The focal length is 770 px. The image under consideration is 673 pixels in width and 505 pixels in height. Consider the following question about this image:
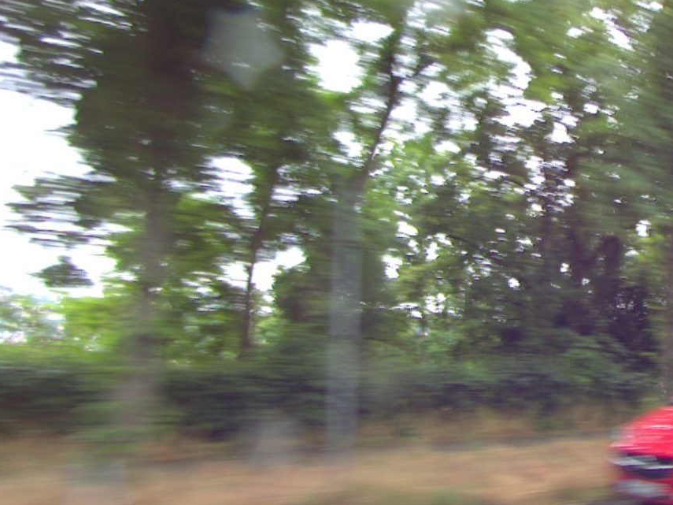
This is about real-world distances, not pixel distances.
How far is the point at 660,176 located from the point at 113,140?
20.7 ft

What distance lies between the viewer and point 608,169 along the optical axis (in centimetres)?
901

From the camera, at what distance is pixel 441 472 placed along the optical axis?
781 cm

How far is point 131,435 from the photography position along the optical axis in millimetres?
7156

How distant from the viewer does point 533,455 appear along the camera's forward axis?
8.62 metres

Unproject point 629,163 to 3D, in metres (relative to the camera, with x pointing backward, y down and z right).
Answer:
(-9.17, -1.08, 3.56)

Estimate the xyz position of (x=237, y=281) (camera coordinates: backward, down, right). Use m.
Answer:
(-15.57, 0.56, -1.84)

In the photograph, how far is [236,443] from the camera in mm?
11131

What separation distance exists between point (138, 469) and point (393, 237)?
8595 millimetres

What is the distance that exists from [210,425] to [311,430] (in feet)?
4.67

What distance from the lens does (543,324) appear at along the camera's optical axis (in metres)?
15.2

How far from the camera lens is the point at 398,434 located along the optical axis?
1171 cm

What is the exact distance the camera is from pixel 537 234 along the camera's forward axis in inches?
729

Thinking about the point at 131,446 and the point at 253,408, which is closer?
the point at 131,446

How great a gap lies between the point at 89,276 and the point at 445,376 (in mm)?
5530

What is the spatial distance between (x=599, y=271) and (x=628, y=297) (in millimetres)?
1064

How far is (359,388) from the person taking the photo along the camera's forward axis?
12.2 metres

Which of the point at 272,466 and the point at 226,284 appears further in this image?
the point at 226,284

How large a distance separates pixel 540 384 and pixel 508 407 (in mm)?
738

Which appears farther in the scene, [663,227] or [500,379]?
[500,379]

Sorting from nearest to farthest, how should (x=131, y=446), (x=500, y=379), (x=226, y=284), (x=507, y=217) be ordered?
(x=131, y=446)
(x=500, y=379)
(x=226, y=284)
(x=507, y=217)

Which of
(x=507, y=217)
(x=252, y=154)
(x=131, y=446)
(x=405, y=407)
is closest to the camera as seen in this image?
(x=131, y=446)

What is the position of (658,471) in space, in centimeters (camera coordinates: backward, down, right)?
(-660, 192, 293)
